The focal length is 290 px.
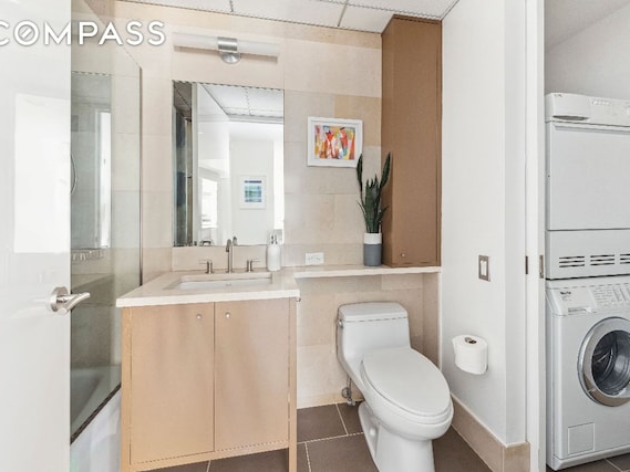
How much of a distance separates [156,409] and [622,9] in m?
3.30

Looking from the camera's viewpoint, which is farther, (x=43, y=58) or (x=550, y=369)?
(x=550, y=369)

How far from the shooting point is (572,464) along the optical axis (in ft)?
4.59

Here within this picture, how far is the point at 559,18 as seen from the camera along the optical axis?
6.08 feet

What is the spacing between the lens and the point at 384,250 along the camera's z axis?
76.1 inches

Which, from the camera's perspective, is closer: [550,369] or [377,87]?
[550,369]

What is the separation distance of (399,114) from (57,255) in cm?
178

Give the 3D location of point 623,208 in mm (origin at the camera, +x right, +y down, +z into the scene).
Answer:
(1607, -144, 1498)

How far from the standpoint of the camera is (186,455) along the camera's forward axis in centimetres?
127

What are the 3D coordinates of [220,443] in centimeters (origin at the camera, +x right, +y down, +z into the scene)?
(-41, 91, 129)

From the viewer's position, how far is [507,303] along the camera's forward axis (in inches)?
52.9

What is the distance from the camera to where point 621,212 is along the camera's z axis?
150 cm

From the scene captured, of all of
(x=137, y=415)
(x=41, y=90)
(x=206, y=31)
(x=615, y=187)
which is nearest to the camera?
(x=41, y=90)

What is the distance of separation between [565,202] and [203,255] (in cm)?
196

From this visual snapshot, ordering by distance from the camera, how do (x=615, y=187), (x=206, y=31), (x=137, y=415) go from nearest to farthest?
(x=137, y=415) → (x=615, y=187) → (x=206, y=31)

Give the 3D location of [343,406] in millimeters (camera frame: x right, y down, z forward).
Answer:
(188, 1100, 1894)

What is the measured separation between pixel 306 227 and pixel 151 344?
1.06 metres

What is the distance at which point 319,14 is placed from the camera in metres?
1.79

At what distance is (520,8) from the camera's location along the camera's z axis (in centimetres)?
136

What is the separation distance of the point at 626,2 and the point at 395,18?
4.36 ft

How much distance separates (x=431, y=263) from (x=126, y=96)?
2037 millimetres

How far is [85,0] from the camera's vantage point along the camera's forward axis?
1.42 metres

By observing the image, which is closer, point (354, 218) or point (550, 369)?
point (550, 369)
